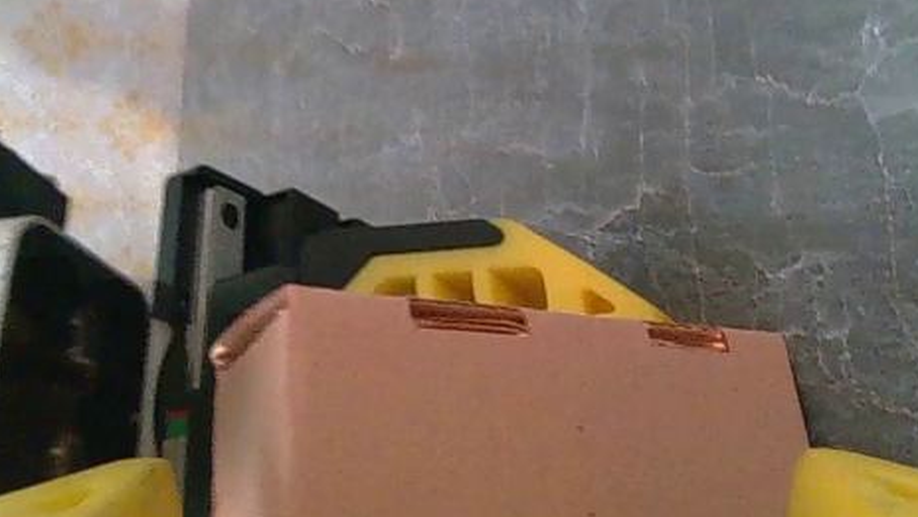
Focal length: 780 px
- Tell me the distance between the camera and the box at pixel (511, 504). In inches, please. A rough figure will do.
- I'd estimate 4 in.
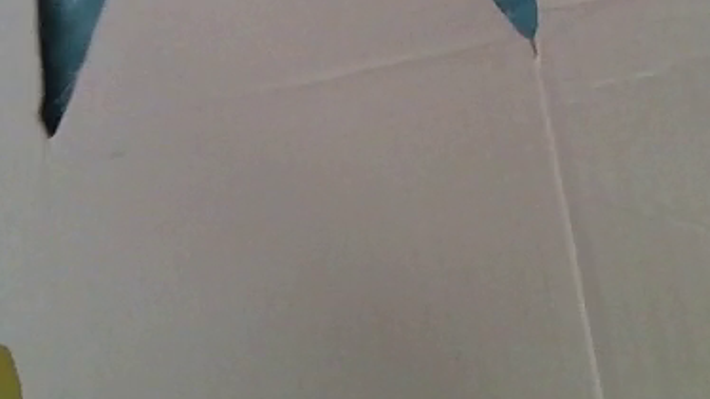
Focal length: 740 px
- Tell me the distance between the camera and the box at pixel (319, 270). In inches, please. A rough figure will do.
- I'd estimate 6 in.
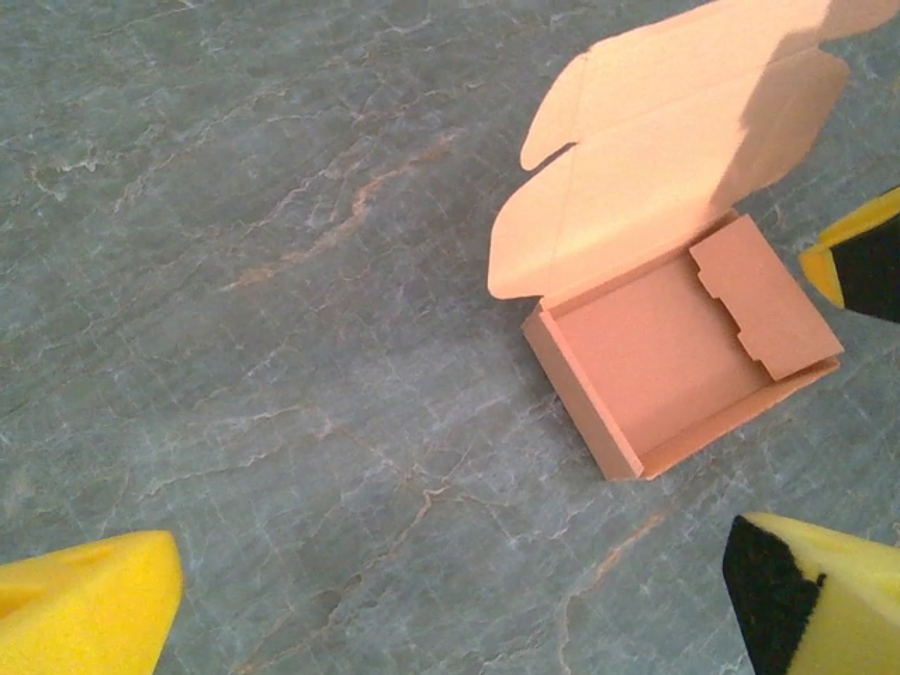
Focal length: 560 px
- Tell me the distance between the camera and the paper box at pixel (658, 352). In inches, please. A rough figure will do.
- I'd estimate 14 in.
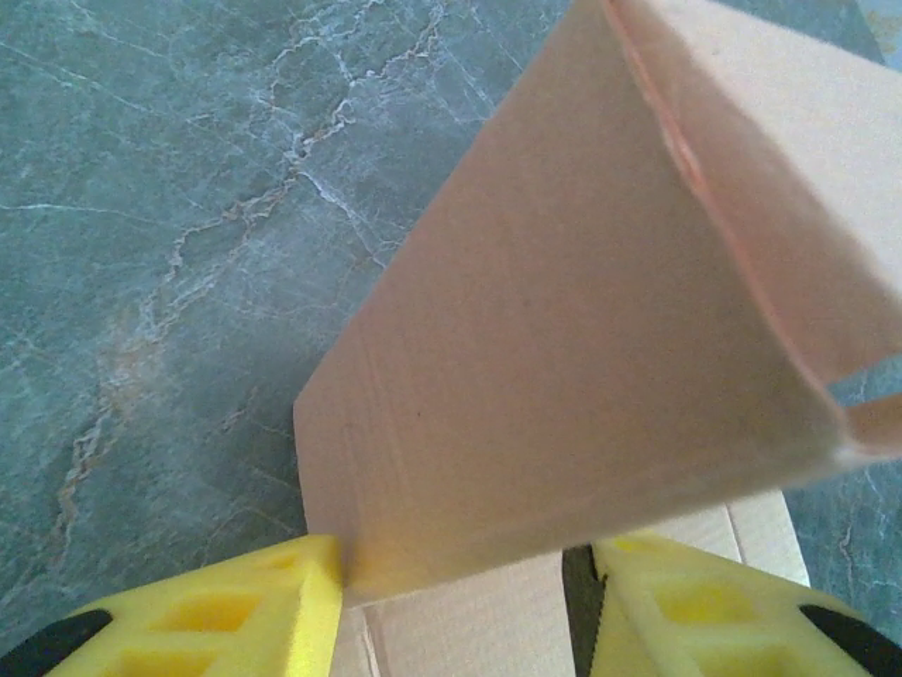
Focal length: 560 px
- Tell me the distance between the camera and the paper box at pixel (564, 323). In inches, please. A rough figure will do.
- I'd estimate 2 in.
